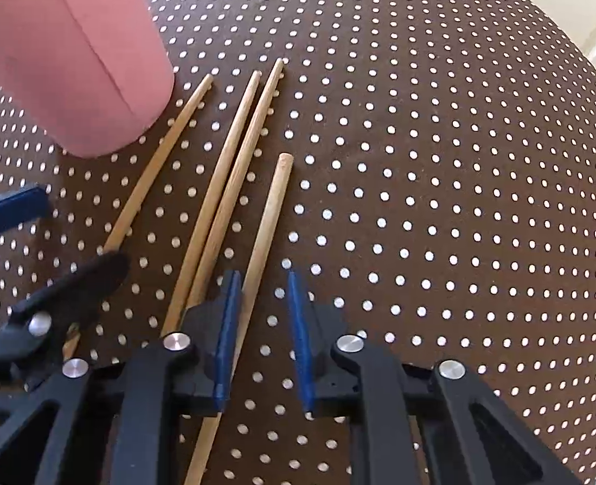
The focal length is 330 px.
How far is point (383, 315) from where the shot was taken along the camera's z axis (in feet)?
0.40

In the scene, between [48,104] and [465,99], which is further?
[465,99]

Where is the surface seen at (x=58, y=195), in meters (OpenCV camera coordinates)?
(-0.115, -0.019, 0.130)

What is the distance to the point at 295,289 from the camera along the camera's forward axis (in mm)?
110

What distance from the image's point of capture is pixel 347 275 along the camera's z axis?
12.7 centimetres

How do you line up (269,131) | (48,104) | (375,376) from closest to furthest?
(375,376), (48,104), (269,131)

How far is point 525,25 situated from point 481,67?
0.09 meters

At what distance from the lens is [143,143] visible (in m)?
0.14

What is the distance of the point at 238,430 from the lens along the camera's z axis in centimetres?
11.2

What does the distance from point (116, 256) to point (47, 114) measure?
68 millimetres

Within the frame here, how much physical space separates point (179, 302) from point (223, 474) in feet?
0.24

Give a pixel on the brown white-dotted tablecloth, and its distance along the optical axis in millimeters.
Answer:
(452, 144), 140 millimeters

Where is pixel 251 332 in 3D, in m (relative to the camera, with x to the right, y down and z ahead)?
(-0.017, 0.034, 0.120)

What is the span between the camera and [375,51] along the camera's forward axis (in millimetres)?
153

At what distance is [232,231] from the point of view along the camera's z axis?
0.424ft

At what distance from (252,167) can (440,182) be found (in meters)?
0.08

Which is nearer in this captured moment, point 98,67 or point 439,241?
point 98,67

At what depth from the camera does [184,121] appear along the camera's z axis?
0.14 m
